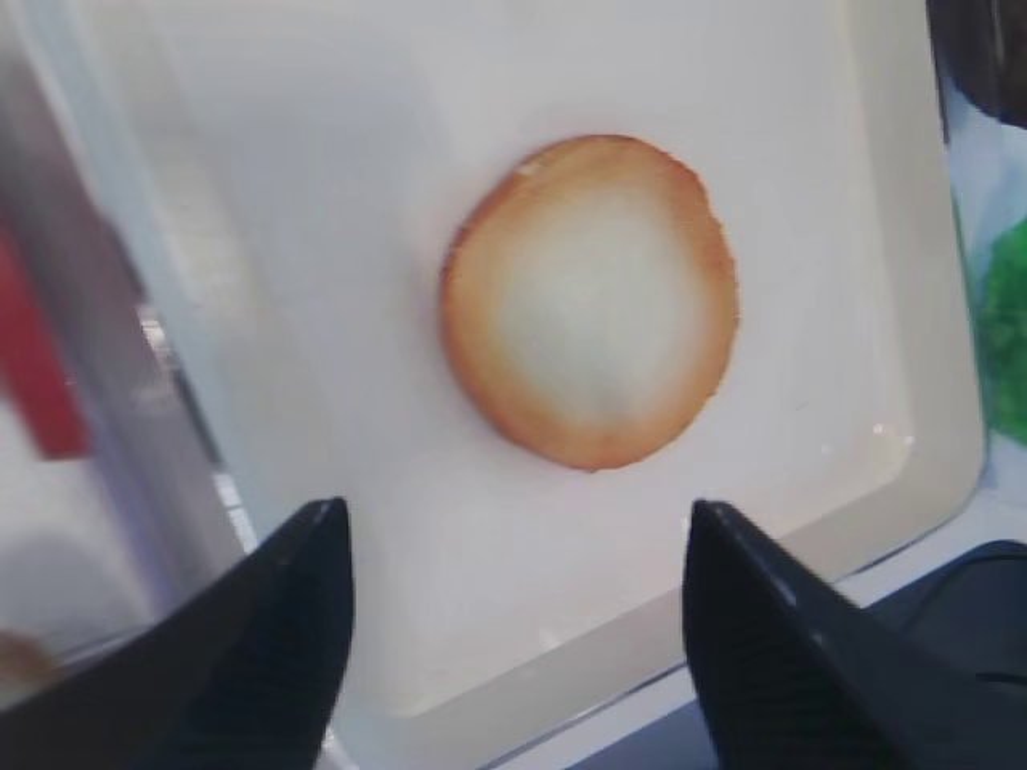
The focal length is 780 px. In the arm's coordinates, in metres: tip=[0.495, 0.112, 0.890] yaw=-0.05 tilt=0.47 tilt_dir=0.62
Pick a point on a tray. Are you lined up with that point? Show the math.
Tray: pixel (286, 159)
Going straight down, the gripper lands at: (369, 414)
Error right in the picture: about -0.021 m
Error up in the picture: about 0.069 m
Picture right, in the arm's axes = (cos(yaw), sin(yaw)) = (cos(-0.05), sin(-0.05)) = (0.999, -0.050)
Picture up, in the arm's axes = (-sin(yaw), cos(yaw)) = (0.050, 0.999)
Move = error right * picture right + error up * picture up = -0.021 * (0.999, -0.050) + 0.069 * (0.050, 0.999) = (-0.018, 0.070) m
Goal = tip + move = (0.495, 0.112) + (-0.018, 0.070) = (0.477, 0.182) m
Length of the move = sqrt((-0.018)^2 + 0.070^2) = 0.072 m
Lined up (within 0.02 m)? 0.072 >= 0.02, so no
